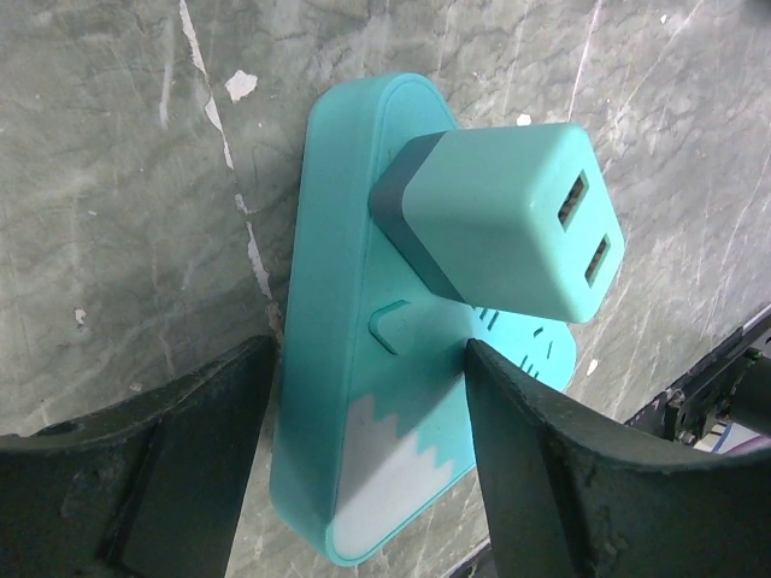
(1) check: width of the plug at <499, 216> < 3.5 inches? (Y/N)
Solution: Y
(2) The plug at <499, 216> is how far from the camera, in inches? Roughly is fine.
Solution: approx. 3 inches
